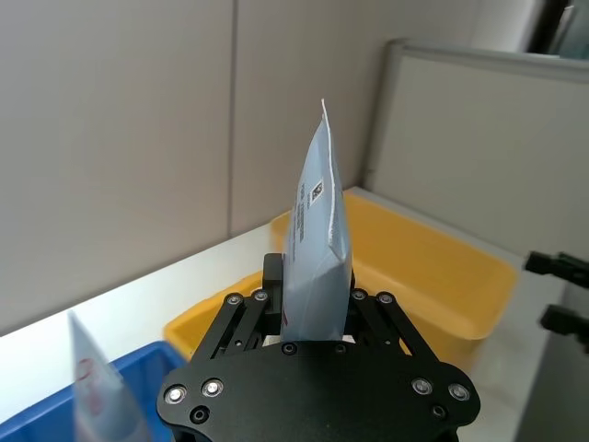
camera proximity the spot at pixel (131,419) vs the spot at pixel (52,40): the spot at pixel (131,419)
the spot at pixel (44,366) camera distance: 388 millimetres
the spot at pixel (257,126) vs the spot at pixel (373,47) closest: the spot at pixel (257,126)
the spot at pixel (44,366) ↔ the spot at pixel (373,47) distance: 773 millimetres
the spot at pixel (131,419) → the spot at pixel (294,321) length: 175 millimetres
the spot at pixel (294,321) depth (from camera): 133 millimetres
